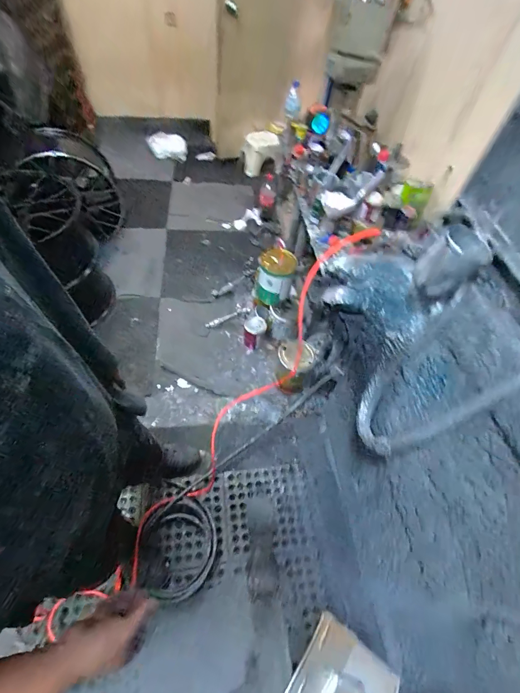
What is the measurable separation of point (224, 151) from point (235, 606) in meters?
2.532

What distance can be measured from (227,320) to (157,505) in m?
0.906

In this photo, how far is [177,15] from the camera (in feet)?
5.135

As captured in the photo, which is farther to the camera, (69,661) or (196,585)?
(196,585)

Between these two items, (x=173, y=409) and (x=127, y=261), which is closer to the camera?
(x=173, y=409)

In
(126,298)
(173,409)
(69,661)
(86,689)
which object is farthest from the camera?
(126,298)

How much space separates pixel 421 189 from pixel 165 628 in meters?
1.797

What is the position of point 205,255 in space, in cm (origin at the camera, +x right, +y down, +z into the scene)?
(-31.9, -53.8, 190.7)

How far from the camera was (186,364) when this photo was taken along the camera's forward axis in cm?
152.2

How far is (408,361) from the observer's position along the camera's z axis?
2.335ft

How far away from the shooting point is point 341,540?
3.733 ft

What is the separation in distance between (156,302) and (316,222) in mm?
913

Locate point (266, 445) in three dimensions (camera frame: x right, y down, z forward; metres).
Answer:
(0.029, 0.405, 1.330)

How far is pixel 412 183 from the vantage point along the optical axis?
52.22 inches

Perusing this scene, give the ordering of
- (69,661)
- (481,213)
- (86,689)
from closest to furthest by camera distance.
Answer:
(69,661), (481,213), (86,689)

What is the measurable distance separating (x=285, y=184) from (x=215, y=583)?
2.139 metres

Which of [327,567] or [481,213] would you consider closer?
[481,213]

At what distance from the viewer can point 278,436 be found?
1.344 m

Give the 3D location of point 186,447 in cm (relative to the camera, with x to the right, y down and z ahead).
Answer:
(-29.7, 40.9, 131.4)

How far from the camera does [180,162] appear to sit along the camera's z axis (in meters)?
2.548

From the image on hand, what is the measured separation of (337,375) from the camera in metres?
1.283

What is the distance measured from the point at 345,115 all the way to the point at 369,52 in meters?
0.255

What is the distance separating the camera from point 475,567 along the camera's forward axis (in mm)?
624
